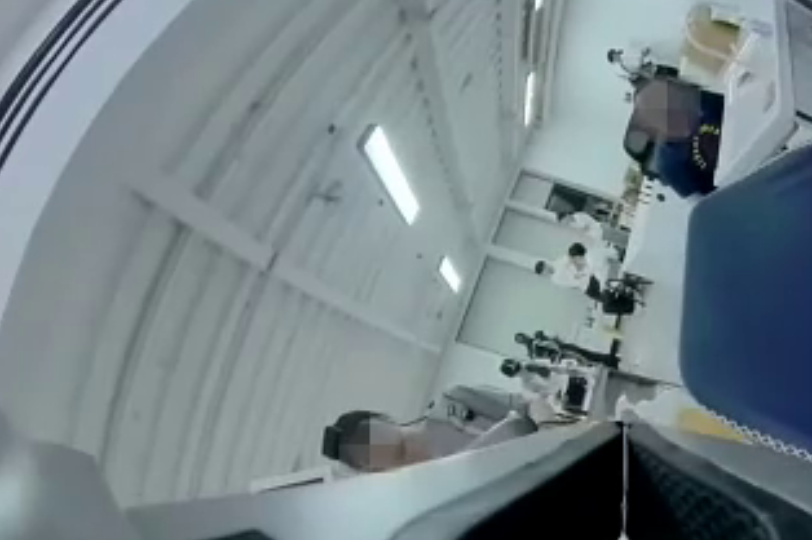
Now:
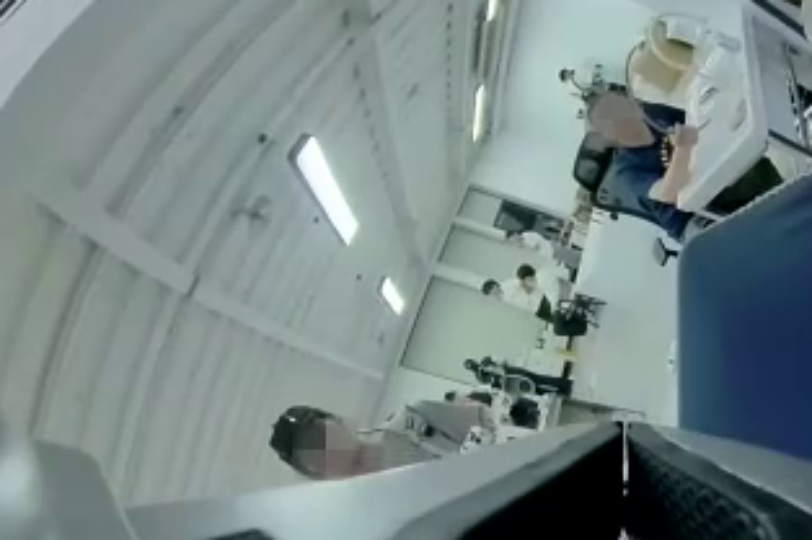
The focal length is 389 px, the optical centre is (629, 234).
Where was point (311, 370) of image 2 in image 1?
[375, 342]
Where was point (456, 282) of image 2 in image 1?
[509, 262]
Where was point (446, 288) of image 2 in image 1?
[499, 267]
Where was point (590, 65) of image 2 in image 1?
[639, 48]
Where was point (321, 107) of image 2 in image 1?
[384, 98]
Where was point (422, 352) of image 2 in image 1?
[478, 328]
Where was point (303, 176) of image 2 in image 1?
[371, 162]
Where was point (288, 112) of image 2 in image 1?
[354, 104]
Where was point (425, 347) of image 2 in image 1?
[480, 323]
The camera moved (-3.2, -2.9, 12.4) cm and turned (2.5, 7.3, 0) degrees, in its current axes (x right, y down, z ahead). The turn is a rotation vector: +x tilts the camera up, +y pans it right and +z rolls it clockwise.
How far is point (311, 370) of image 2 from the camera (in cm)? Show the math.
In image 1: (375, 342)
Lens distortion: too large to triangulate
Depth ≈ 281.5 cm
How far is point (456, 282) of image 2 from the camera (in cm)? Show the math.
In image 1: (509, 262)
Lens distortion: too large to triangulate
Depth ≈ 436.3 cm
